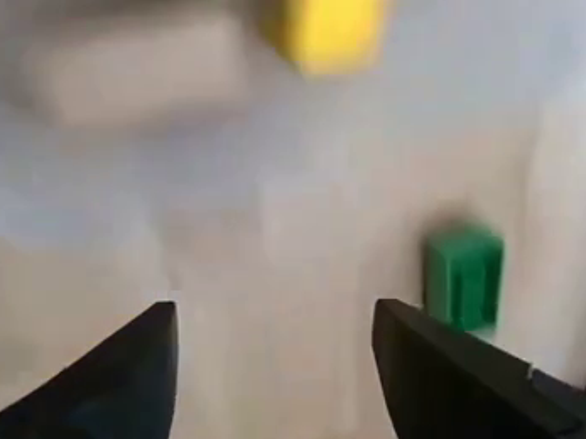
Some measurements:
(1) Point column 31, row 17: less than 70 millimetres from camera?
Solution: no
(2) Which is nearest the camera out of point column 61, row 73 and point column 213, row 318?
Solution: point column 61, row 73
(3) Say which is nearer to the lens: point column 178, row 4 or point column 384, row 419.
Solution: point column 178, row 4
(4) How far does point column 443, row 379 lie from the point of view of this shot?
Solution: approx. 82 millimetres
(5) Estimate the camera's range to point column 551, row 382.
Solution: approx. 76 millimetres
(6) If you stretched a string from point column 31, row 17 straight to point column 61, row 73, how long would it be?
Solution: approx. 30 millimetres
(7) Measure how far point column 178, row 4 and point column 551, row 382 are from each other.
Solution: approx. 148 millimetres
